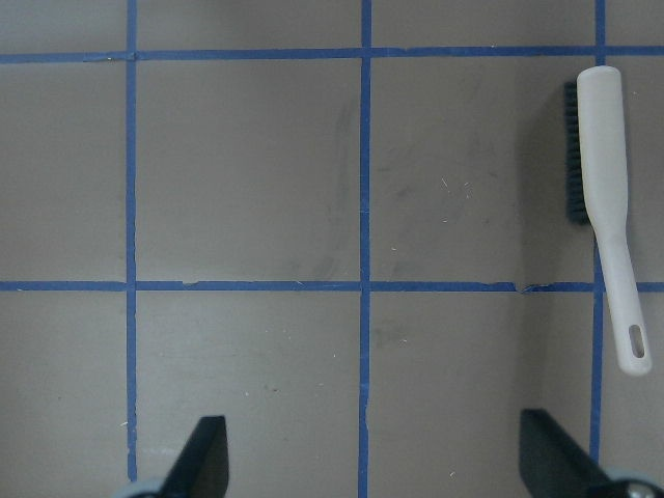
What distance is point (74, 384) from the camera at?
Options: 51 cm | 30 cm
51 cm
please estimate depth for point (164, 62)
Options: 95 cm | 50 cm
50 cm
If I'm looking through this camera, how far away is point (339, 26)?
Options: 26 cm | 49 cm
49 cm
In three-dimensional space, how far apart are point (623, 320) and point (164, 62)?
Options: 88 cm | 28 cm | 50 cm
50 cm
